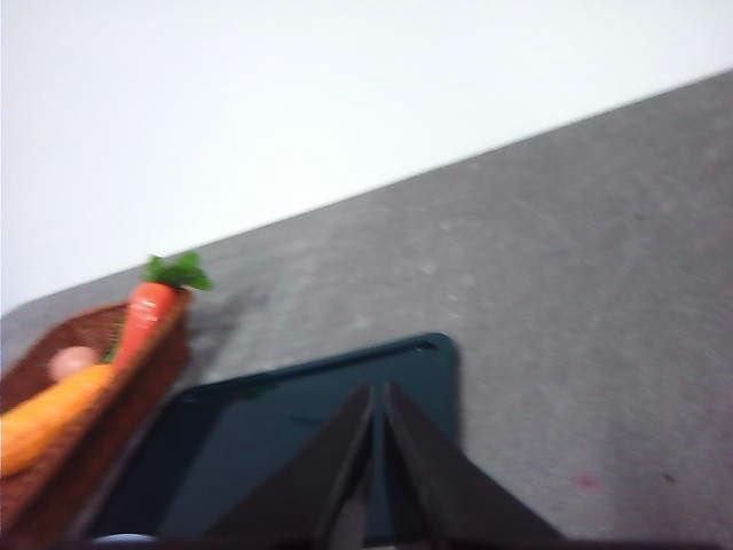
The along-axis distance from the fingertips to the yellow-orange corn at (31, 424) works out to 0.257 meters.
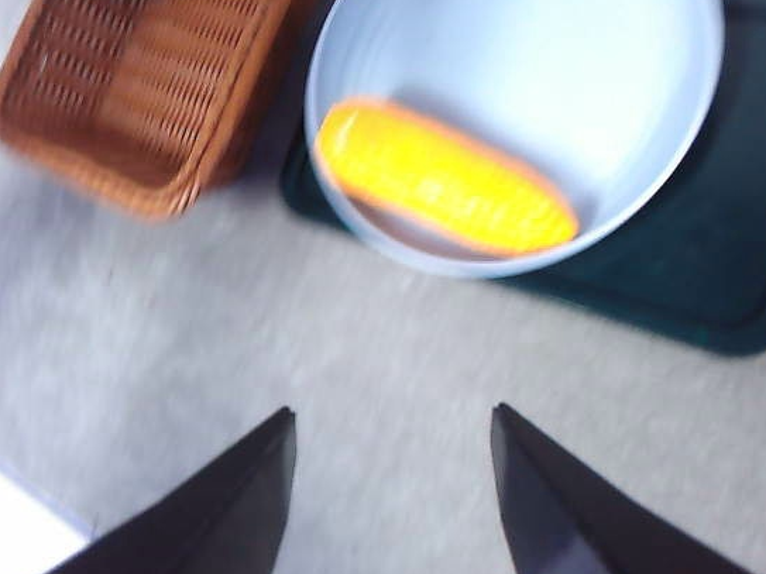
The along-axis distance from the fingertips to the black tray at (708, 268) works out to 0.152 meters.
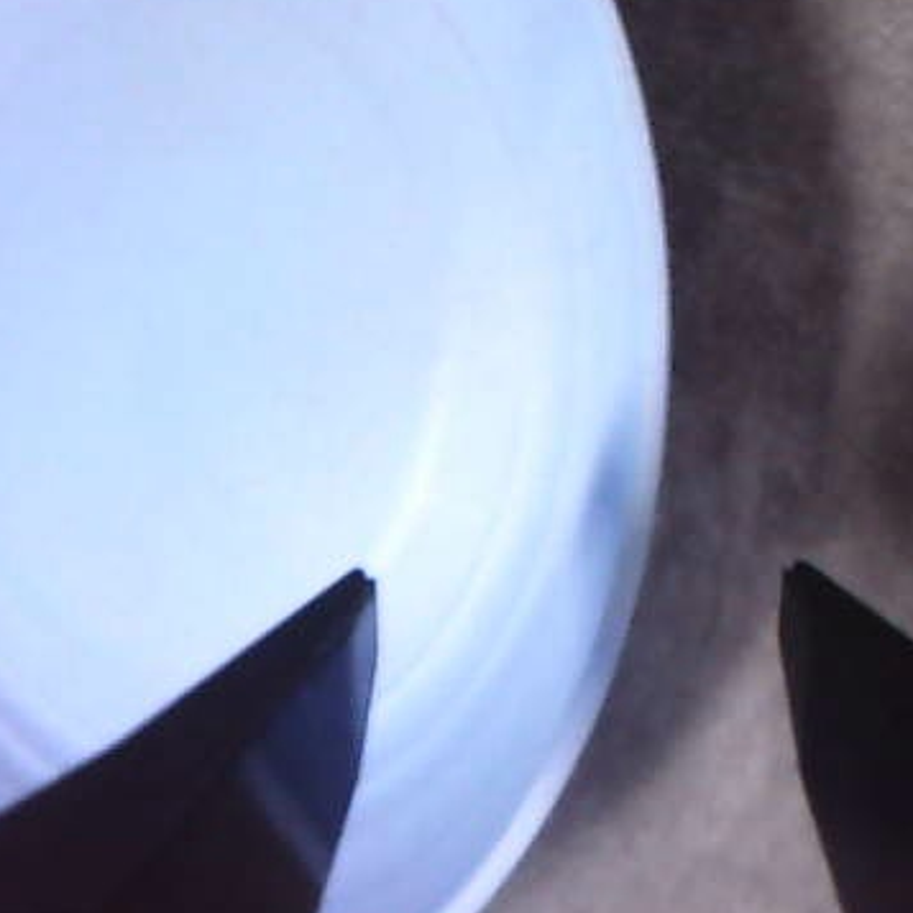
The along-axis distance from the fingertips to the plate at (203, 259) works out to 0.066 meters.
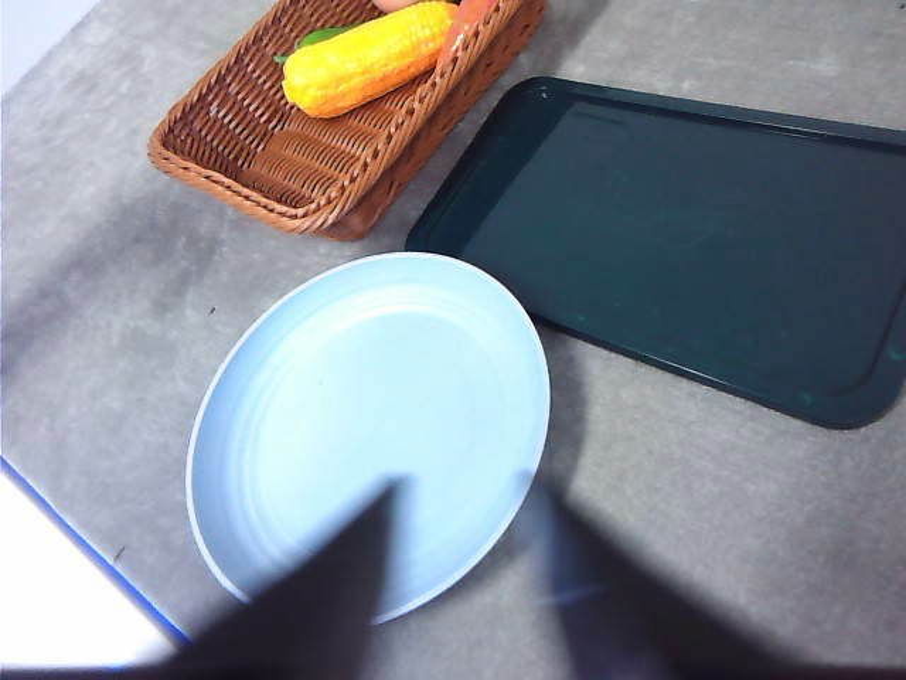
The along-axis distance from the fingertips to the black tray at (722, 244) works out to 0.216 meters.
